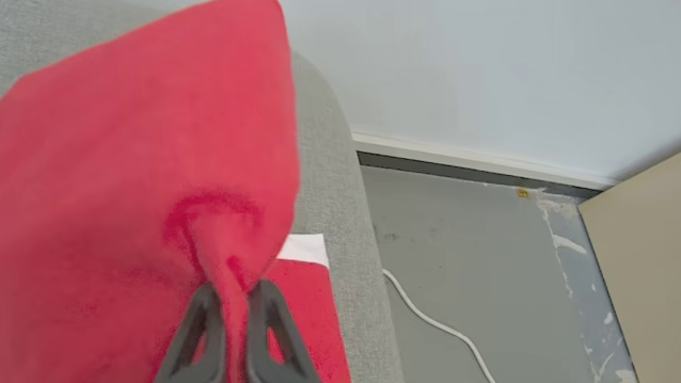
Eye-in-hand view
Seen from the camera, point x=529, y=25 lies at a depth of 677 mm.
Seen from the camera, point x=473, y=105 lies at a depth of 784 mm.
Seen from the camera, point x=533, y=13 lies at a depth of 664 mm.
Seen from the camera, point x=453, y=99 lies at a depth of 767 mm.
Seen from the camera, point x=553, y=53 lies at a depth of 727 mm.
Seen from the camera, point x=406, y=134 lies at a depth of 817 mm.
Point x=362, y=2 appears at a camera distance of 599 mm.
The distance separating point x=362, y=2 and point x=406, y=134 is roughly 257 mm.
